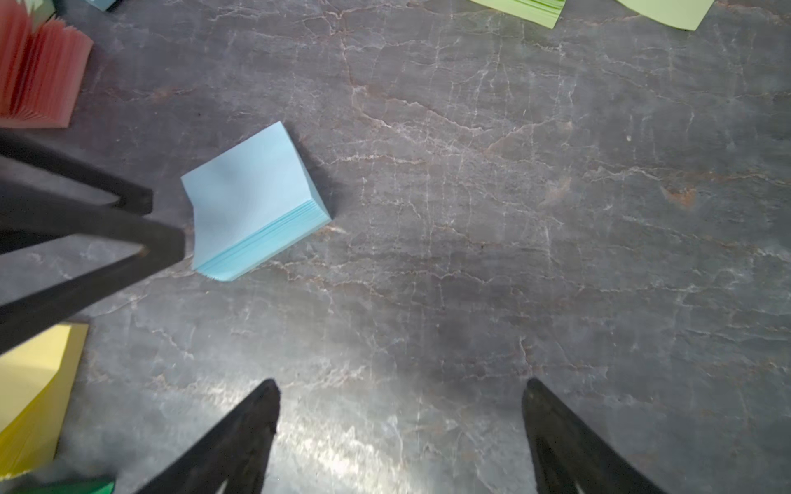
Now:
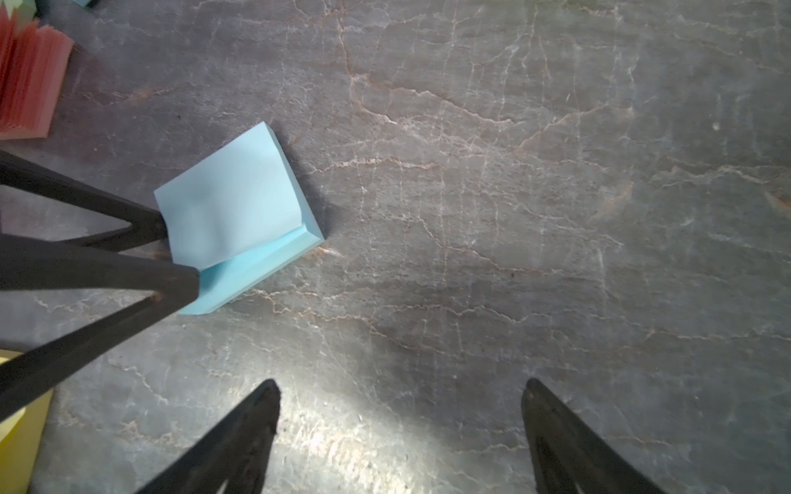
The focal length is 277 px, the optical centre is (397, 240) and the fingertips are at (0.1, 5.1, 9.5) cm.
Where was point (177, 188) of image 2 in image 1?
[202, 175]
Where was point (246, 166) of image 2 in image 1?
[264, 158]
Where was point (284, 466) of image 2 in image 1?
[299, 403]
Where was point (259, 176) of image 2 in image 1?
[275, 167]
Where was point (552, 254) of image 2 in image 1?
[512, 231]
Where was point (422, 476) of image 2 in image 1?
[412, 402]
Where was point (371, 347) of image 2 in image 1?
[371, 305]
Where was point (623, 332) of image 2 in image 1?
[562, 287]
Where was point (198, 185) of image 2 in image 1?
[221, 173]
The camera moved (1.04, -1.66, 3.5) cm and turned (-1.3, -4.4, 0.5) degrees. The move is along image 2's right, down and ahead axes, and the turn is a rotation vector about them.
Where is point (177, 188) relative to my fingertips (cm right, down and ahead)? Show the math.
Same point in image 1: (202, 175)
Lens distortion: small
With the camera's turn undone = (202, 175) rotated by (1.3, 4.4, -0.5) degrees = (231, 173)
Disparity in x = 231 - 177 = 54 px
Pixels from centre = 231 - 397 = -166 px
Depth = (focal length * move right - pixels from centre * move ahead) / disparity = (277 * 1.04 - (-166) * 3.5) / 54 = (288.08 - (-581)) / 54 = 869.08 / 54 = 16.1 cm
Right of the camera: about -12.8 cm
Down from the camera: about -2.8 cm
From the fingertips = (right, down, depth) - fingertips = (-12.8, -2.8, 16.1) - (0.1, 5.1, 9.5) = (-12.9, -7.9, 6.6) cm
Between the fingers? no
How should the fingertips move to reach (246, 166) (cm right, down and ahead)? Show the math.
Same point in image 1: (264, 158)
Lens distortion: small
With the camera's turn undone = (264, 158) rotated by (1.3, 4.4, -0.5) degrees = (288, 155)
Disparity in x = 288 - 246 = 42 px
Pixels from centre = 288 - 397 = -109 px
Depth = (focal length * move right - pixels from centre * move ahead) / disparity = (277 * 1.04 - (-109) * 3.5) / 42 = (288.08 - (-381.5)) / 42 = 669.58 / 42 = 15.9 cm
Right of the camera: about -8.6 cm
Down from the camera: about -4.0 cm
From the fingertips = (right, down, depth) - fingertips = (-8.6, -4.0, 15.9) - (0.1, 5.1, 9.5) = (-8.7, -9.1, 6.4) cm
Between the fingers? no
